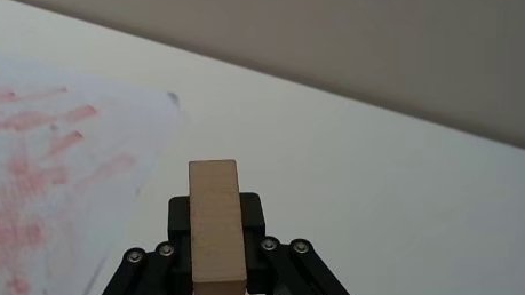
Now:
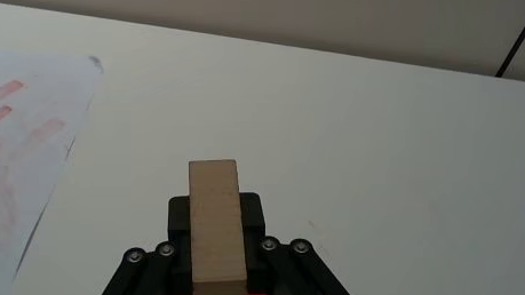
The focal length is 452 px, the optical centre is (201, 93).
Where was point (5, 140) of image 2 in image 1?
[73, 169]
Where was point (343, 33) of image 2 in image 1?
[443, 106]
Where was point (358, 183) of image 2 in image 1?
[457, 286]
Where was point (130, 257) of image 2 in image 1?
on the gripper
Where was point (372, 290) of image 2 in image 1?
out of view
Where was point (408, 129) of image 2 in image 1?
[516, 229]
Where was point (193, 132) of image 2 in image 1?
[272, 192]
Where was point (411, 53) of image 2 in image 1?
[518, 139]
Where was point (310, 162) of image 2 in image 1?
[401, 251]
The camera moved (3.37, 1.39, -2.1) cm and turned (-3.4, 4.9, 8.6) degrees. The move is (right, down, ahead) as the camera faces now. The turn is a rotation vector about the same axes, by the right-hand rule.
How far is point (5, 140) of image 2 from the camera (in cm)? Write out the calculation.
Match in image 1: (73, 169)
Lens distortion: small
Without the rotation = (73, 169) rotated by (3.4, -4.9, -8.6) degrees = (43, 165)
Disparity in x = 43 - 5 = 38 px
Pixels from centre = 43 - 201 = -158 px
Depth = (focal length * move right - pixels from centre * move ahead) / disparity = (452 * 3.37 - (-158) * (-2.1)) / 38 = (1523.24 - 331.8) / 38 = 1191.44 / 38 = 31.4 cm
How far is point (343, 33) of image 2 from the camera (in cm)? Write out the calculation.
Match in image 1: (443, 106)
Lens distortion: small
Without the rotation = (443, 106) rotated by (3.4, -4.9, -8.6) degrees = (393, 47)
Disparity in x = 393 - 343 = 50 px
Pixels from centre = 393 - 201 = 192 px
Depth = (focal length * move right - pixels from centre * move ahead) / disparity = (452 * 3.37 - 192 * (-2.1)) / 50 = (1523.24 - (-403.2)) / 50 = 1926.44 / 50 = 38.5 cm
